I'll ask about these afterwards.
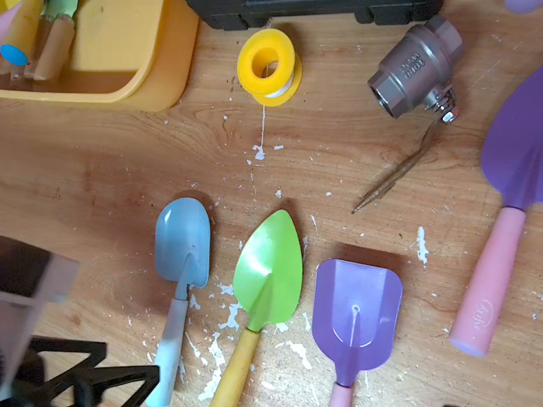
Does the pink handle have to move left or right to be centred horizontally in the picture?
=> Left.
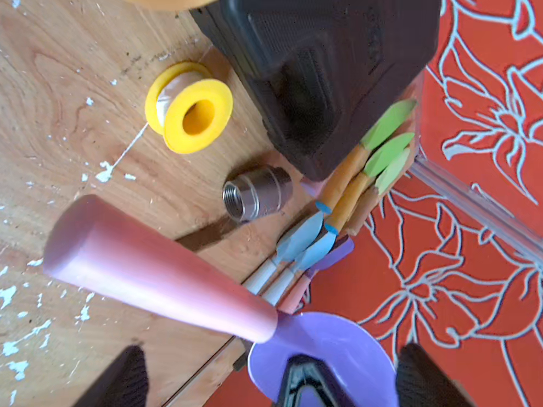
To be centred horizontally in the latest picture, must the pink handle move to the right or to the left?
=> Right.
